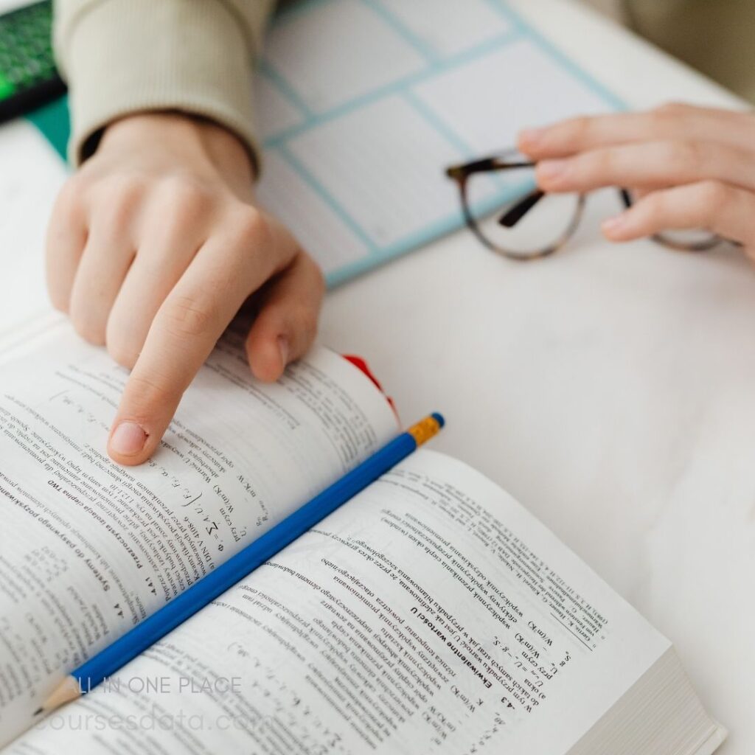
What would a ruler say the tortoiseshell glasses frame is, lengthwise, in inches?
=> around 5.2 in
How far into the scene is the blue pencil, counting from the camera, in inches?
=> Maybe 17.4 in.
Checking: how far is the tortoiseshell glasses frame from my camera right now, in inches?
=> It's roughly 23.2 in from the lens.
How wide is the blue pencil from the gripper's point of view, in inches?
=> Looks like 0.3 in.
